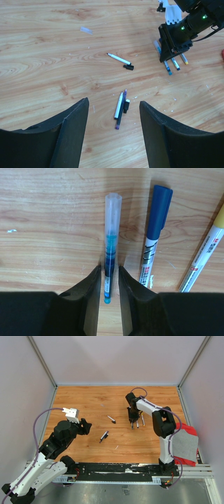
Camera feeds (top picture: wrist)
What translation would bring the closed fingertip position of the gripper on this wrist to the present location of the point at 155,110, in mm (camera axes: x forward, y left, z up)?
(-40, -34, -2)

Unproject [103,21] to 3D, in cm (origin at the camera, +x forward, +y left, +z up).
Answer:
(49.7, 3.9, 23.4)

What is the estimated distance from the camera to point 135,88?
0.431m

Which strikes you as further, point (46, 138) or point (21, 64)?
point (21, 64)

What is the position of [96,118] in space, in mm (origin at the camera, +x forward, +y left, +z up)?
(372, 48, -91)

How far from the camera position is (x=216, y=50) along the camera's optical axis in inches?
22.99

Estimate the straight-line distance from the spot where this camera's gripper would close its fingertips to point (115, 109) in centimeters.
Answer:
24.8

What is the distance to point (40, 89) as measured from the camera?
0.365 metres

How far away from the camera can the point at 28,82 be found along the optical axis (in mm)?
364

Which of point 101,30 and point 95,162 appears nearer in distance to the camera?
point 95,162

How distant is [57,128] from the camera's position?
0.239ft

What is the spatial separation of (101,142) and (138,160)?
4.28 inches

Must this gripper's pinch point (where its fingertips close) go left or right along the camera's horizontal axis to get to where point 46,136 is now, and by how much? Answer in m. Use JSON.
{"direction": "left", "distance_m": 0.029}

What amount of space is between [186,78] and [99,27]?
1.183 ft

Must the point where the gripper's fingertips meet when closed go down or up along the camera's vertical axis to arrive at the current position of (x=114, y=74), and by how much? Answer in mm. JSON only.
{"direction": "up", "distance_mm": 52}

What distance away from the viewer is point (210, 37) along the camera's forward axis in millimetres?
604

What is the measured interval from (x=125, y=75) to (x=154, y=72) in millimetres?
108

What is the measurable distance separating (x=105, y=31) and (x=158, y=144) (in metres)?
0.463

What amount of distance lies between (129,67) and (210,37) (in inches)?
17.43

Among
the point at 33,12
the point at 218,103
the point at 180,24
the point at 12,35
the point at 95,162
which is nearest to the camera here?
the point at 95,162

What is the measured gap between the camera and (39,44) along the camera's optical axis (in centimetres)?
40.9

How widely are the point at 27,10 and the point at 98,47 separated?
260 millimetres

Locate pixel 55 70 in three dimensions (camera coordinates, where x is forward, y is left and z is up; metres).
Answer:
(0.392, 0.169, 0.042)

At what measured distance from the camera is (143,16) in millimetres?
553

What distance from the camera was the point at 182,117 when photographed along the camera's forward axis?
1.415 feet

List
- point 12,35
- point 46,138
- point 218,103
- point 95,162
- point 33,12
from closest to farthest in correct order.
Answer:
point 46,138, point 95,162, point 12,35, point 33,12, point 218,103
